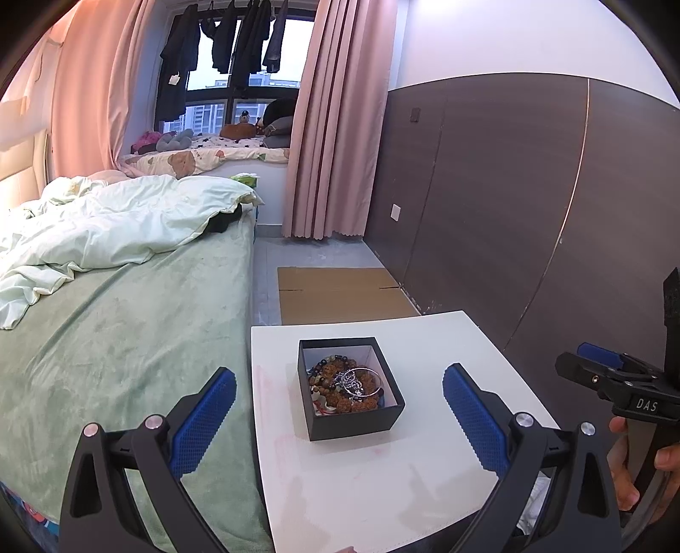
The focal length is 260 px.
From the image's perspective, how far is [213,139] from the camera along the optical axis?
1.806 meters

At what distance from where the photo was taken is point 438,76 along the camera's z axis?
989mm

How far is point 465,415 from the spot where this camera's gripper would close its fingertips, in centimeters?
6.8

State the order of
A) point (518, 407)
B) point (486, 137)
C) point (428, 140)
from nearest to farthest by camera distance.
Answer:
1. point (518, 407)
2. point (486, 137)
3. point (428, 140)

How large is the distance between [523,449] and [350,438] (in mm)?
273

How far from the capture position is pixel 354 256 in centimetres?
179.8

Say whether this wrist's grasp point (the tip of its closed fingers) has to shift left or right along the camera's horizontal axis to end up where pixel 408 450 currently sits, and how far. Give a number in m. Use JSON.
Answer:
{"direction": "right", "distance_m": 0.086}

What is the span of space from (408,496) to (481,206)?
0.987 m

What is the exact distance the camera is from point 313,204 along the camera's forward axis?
1.695m

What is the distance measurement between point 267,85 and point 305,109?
117.9 centimetres

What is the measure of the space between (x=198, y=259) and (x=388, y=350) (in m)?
0.506

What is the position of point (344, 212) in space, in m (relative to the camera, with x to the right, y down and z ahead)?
(0.035, -0.570, 1.823)

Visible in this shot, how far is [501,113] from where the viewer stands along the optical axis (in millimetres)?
676

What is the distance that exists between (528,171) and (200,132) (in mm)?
2710

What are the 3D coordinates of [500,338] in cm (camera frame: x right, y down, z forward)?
(58.0, 17.0, 80.9)

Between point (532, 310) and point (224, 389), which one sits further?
point (532, 310)

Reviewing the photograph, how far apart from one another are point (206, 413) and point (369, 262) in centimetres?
169.9

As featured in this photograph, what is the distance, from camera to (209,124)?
199.8 cm

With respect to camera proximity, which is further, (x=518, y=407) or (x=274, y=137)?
(x=274, y=137)

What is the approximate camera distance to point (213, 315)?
43.3 cm

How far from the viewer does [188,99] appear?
1756 mm

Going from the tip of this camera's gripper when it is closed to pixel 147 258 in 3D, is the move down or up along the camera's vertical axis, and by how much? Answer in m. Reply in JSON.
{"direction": "up", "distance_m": 0.122}

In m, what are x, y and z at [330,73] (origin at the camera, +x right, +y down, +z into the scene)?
(-0.057, -1.348, 1.203)

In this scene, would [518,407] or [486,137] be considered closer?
[518,407]

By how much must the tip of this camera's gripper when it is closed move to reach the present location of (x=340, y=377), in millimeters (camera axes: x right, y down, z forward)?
(1, 81, 208)

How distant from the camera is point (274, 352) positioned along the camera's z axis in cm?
38.4

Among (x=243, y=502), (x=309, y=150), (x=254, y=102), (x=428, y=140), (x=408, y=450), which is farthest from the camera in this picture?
(x=254, y=102)
